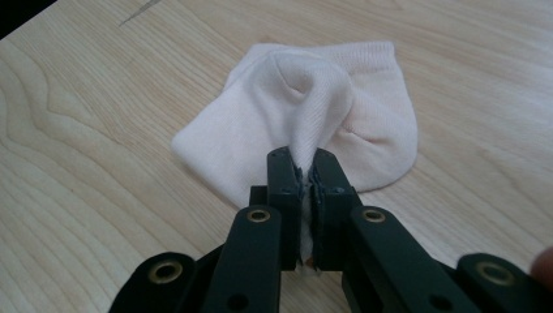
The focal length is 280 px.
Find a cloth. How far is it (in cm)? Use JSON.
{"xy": [309, 98], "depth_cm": 9.1}
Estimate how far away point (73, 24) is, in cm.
19.1
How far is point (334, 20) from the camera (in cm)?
15.3
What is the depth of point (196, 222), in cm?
11.6
